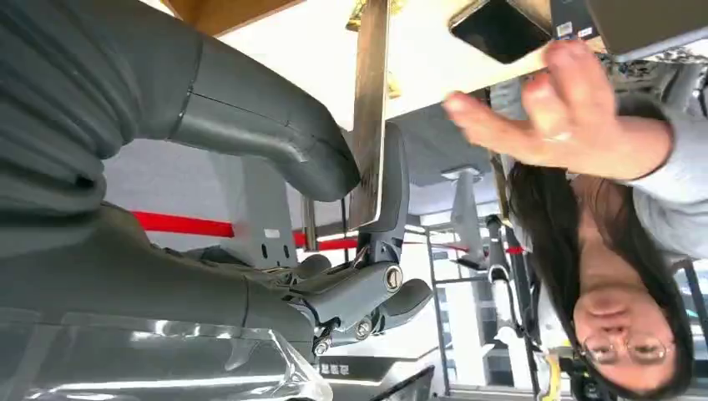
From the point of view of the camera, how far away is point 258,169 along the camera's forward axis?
1249 millimetres

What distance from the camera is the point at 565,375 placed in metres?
1.500

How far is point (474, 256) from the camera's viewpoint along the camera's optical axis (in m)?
3.358

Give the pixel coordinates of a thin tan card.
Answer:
(370, 109)

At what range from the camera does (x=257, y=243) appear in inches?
45.91

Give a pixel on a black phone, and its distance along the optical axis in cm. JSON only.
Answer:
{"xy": [500, 24], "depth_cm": 44.7}

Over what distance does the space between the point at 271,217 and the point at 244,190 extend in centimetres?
13.2

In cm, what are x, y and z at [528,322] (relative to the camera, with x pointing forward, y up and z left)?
(163.7, -54.5, -79.4)

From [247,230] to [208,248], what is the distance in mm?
171

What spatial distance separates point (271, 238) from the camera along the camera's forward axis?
1.219 meters

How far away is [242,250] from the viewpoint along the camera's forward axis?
117.0 cm

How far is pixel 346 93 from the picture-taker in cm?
59.3

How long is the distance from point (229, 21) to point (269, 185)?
1.058m

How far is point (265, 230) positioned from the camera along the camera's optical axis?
1.204 meters

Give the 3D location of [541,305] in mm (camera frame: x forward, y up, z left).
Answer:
(1548, -443, -805)
